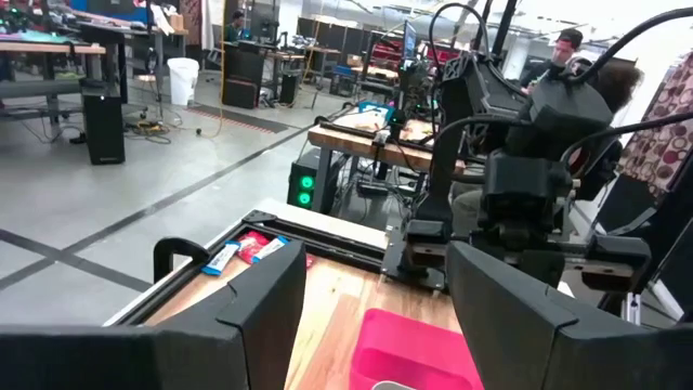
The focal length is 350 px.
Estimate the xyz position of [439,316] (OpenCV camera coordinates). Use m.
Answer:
(0.162, 0.213, 0.627)

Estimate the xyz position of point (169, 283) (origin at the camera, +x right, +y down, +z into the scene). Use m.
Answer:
(-0.289, 0.138, 0.562)

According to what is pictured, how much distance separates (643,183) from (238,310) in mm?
3875

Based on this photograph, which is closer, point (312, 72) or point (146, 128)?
point (146, 128)

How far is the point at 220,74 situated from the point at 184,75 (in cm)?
80.6

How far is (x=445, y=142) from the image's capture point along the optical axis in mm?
618

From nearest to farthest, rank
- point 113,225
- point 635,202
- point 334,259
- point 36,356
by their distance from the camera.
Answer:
point 36,356 → point 334,259 → point 113,225 → point 635,202

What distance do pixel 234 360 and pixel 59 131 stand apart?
4.280 m

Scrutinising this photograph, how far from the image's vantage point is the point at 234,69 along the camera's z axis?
5151 millimetres

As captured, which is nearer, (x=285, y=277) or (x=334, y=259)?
(x=285, y=277)

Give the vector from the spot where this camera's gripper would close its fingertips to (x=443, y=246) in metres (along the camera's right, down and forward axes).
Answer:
(0.077, 0.026, 0.213)

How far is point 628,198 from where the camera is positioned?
119.37 inches

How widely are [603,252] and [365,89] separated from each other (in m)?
2.838

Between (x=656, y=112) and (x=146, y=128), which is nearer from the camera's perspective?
(x=656, y=112)

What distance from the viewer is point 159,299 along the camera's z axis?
530 mm

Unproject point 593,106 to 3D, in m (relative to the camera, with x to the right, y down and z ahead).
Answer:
(0.201, -0.075, 0.285)

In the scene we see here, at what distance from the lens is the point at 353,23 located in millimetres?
4826

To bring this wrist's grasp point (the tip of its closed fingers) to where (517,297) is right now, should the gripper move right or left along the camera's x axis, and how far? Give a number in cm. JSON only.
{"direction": "right", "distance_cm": 2.4}

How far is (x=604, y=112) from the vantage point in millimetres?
282

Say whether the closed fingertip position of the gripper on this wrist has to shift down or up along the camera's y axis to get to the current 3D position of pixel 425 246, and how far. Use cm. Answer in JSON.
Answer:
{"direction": "down", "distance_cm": 2.6}

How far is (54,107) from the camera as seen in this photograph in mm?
3141

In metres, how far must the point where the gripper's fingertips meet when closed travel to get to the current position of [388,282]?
0.609

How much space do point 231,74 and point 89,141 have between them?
275.4 centimetres

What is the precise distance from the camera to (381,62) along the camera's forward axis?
134.06 inches

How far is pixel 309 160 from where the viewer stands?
2.333 m

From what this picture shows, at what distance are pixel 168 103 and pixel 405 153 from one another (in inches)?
172.33

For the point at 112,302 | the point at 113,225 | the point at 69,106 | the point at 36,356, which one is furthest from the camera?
the point at 69,106
